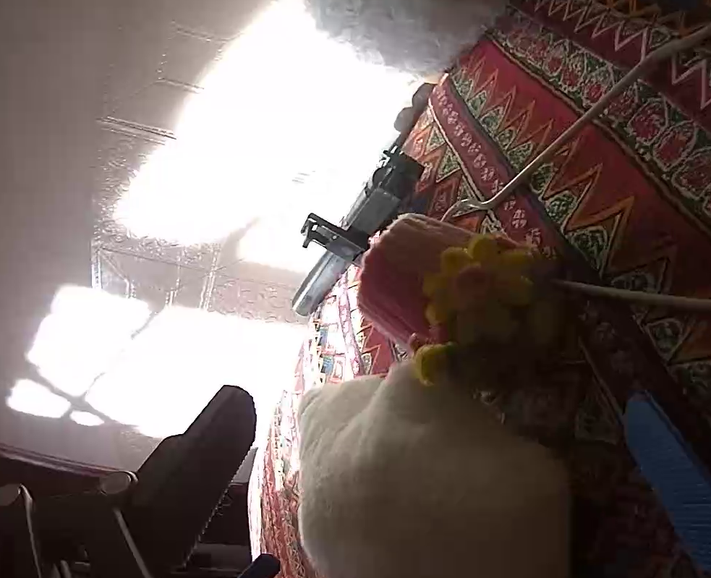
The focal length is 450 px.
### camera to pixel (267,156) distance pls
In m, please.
0.441

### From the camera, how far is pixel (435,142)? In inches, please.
11.3

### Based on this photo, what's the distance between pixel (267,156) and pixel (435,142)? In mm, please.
215

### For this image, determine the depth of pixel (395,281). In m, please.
0.191

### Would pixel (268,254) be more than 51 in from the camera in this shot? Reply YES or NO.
NO

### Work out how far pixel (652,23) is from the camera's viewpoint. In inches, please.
4.9

